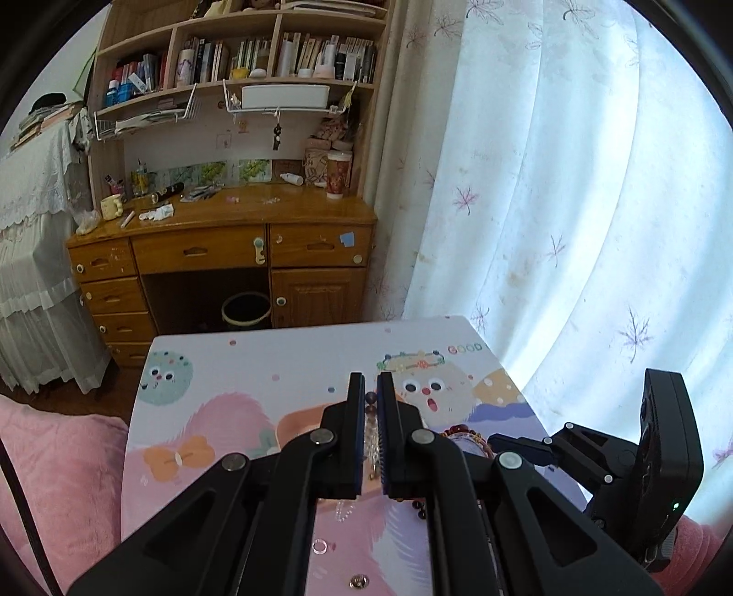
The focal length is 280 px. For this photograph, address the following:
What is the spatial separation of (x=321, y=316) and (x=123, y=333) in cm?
86.9

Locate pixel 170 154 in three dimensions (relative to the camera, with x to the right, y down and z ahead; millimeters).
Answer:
(-908, -732, 930)

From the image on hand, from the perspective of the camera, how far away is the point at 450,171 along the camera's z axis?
50.1 cm

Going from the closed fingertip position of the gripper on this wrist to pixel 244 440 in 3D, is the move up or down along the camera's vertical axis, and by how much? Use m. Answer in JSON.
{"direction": "down", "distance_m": 0.141}

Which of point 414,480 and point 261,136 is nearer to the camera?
point 414,480

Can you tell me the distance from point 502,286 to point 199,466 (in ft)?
1.876

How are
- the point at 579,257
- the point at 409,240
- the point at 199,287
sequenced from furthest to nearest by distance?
the point at 199,287 → the point at 409,240 → the point at 579,257

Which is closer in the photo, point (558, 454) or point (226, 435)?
point (558, 454)

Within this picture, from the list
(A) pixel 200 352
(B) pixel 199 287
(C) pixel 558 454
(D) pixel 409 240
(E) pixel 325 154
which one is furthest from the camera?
(B) pixel 199 287

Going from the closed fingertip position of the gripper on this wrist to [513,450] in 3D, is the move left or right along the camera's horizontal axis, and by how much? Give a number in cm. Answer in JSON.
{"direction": "right", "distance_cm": 11.1}

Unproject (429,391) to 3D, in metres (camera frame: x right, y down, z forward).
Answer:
(0.106, 0.133, 0.444)

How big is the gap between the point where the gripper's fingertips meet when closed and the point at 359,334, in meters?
0.403

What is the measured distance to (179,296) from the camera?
1067 mm

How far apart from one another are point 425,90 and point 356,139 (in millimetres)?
597

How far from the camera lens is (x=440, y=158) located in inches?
19.75

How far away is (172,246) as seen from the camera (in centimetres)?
73.4

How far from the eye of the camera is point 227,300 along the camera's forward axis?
122.4 centimetres

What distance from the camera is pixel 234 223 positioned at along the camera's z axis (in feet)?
2.484

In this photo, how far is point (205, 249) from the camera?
0.777 meters

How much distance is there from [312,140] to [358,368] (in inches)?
40.76

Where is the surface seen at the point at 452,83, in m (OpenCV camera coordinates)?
(0.186, -0.484, 0.434)

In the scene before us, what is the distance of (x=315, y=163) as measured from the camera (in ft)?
3.492

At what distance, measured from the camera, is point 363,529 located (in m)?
0.259

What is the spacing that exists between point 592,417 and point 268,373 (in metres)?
0.518

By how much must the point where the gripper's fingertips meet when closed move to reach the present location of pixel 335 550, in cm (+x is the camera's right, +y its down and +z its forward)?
(-3.3, 23.8, 10.3)

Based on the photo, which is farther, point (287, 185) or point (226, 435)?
point (287, 185)

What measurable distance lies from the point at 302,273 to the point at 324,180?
0.457 m
